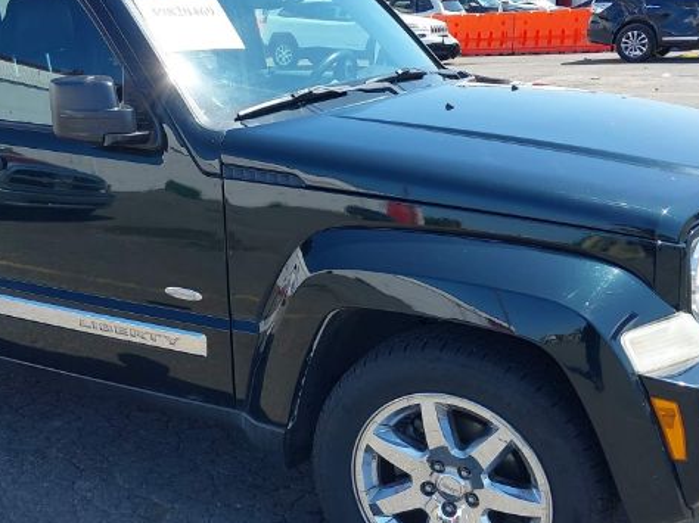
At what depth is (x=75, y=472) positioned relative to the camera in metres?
3.99

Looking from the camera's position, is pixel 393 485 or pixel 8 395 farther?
pixel 8 395

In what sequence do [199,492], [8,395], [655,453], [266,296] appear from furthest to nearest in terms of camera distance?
1. [8,395]
2. [199,492]
3. [266,296]
4. [655,453]

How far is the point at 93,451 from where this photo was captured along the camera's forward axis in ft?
13.6

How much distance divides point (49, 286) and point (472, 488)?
163 cm

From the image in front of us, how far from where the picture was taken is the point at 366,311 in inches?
121

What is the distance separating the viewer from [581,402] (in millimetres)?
2767

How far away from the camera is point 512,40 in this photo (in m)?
24.5

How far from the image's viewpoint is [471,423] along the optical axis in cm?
299

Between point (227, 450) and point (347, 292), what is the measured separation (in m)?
1.47

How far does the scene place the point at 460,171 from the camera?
290 centimetres

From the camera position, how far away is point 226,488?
386cm

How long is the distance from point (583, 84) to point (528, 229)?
13.8m

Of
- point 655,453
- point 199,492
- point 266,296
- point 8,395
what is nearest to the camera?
point 655,453

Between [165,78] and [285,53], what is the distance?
23.7 inches

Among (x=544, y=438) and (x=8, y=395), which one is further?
(x=8, y=395)

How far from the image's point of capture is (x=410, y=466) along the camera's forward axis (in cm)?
301

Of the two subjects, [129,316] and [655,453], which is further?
[129,316]

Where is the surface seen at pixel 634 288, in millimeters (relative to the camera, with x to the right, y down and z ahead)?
(709, 66, 2682)

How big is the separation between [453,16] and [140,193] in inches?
894

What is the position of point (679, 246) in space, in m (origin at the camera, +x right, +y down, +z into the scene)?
(0.82, -0.04, 2.68)

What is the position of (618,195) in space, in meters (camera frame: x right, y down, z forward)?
(0.69, -0.17, 2.76)

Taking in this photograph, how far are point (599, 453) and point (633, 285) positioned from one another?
1.51ft
